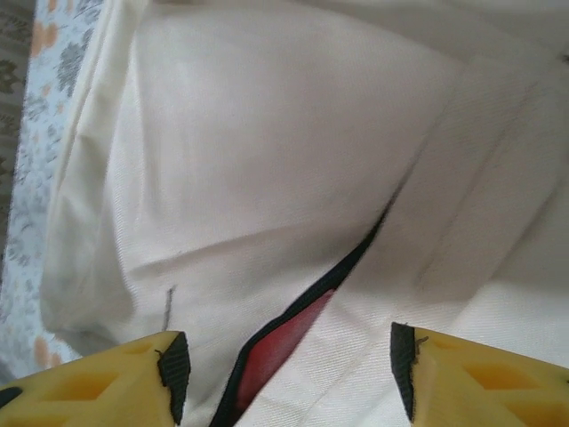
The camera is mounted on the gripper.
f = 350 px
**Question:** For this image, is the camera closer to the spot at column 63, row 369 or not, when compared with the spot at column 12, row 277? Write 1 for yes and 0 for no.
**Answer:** 1

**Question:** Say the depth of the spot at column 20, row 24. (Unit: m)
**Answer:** 0.507m.

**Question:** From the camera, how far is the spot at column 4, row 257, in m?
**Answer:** 0.499m.

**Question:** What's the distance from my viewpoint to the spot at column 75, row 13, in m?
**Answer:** 0.396m.

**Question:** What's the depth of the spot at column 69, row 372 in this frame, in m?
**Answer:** 0.069m.

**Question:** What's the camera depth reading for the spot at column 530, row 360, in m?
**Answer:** 0.070m.

